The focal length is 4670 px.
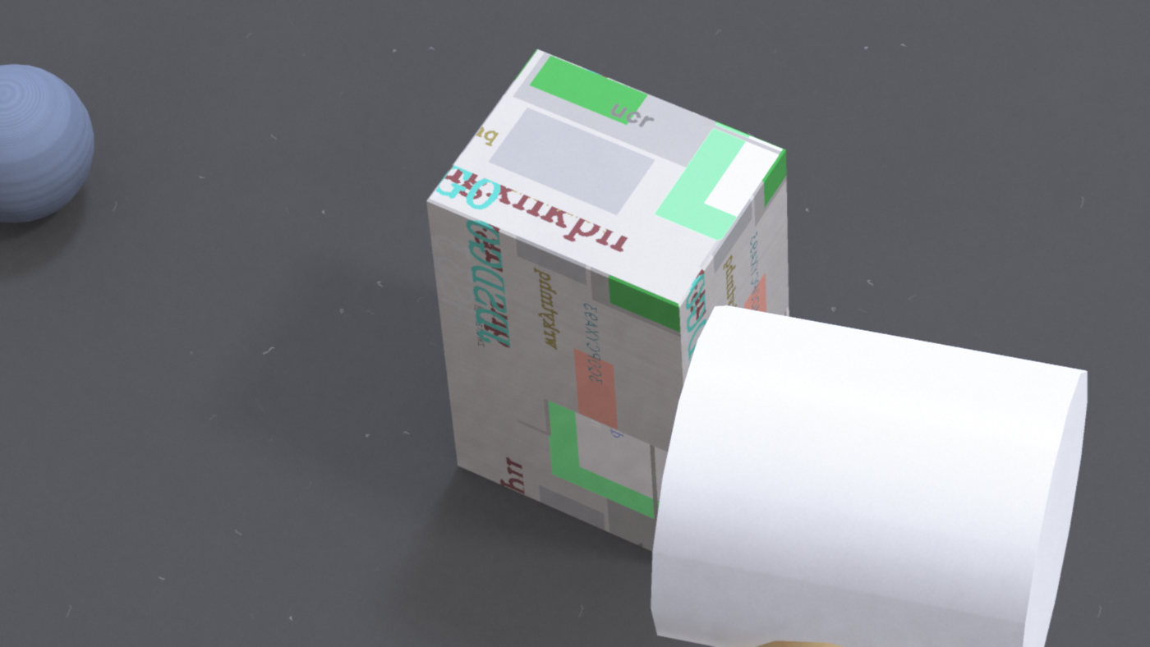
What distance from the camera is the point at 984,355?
92.6 cm

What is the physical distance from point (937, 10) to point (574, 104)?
0.836 feet

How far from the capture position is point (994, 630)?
90.5cm

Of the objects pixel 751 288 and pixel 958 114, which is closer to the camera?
pixel 751 288

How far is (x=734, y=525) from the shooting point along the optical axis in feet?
2.989

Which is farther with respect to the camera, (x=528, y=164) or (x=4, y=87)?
(x=4, y=87)

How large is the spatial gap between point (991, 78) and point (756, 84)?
86 millimetres

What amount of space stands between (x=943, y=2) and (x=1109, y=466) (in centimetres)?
21.6

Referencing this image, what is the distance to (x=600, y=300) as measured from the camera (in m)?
1.482

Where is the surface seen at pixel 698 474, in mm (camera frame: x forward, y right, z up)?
(911, 24, -29)

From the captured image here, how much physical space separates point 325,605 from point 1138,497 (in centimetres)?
27.9

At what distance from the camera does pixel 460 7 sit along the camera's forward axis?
173.5 cm

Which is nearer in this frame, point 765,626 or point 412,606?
point 765,626

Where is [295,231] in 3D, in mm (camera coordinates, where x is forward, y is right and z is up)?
(1675, -100, 33)

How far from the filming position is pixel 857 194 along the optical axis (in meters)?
1.674

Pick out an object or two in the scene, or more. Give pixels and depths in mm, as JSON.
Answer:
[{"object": "box", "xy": [594, 282], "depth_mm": 1476}]

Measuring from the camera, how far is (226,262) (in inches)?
65.70

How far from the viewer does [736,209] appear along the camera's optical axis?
58.36 inches
